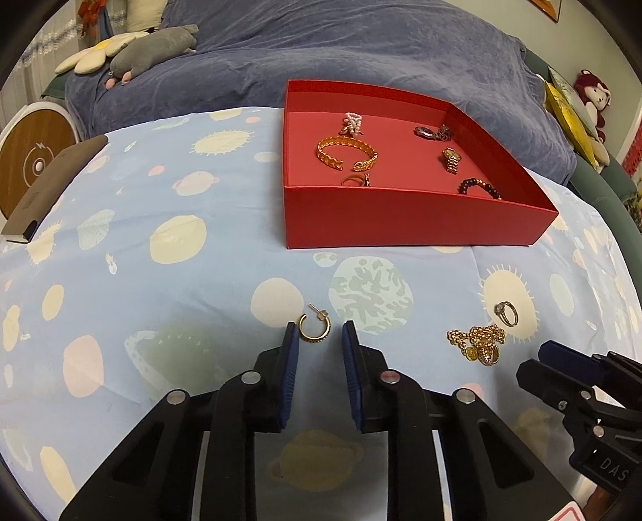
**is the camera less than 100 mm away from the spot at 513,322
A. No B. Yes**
A

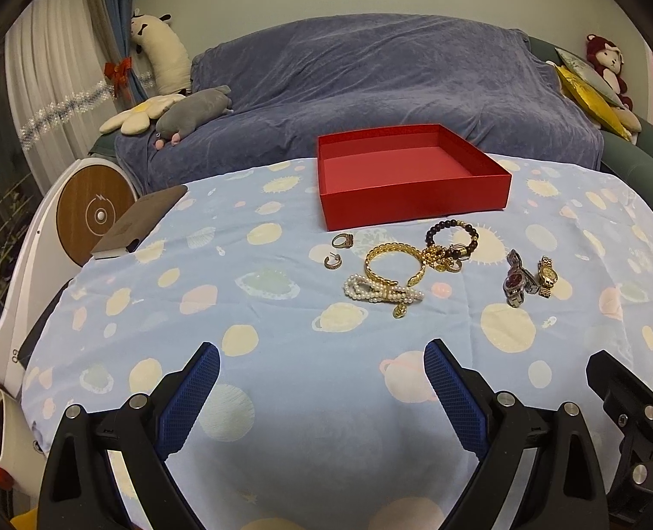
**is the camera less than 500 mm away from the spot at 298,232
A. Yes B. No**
A

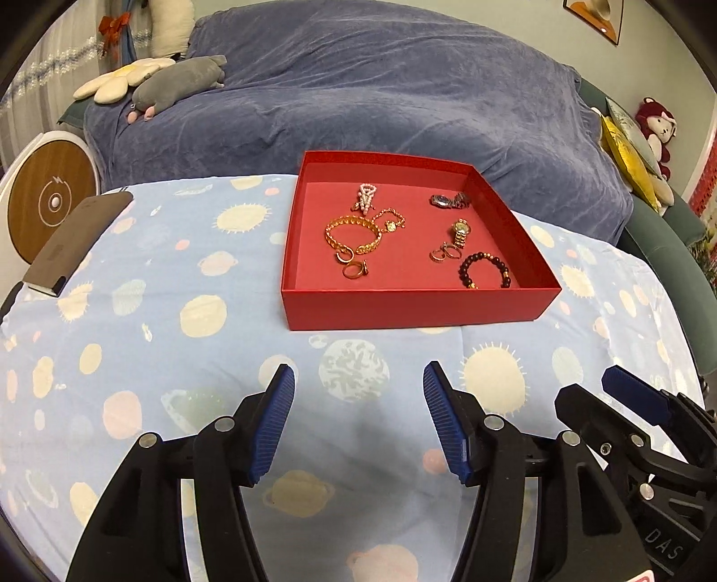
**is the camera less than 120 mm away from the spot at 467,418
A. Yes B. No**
A

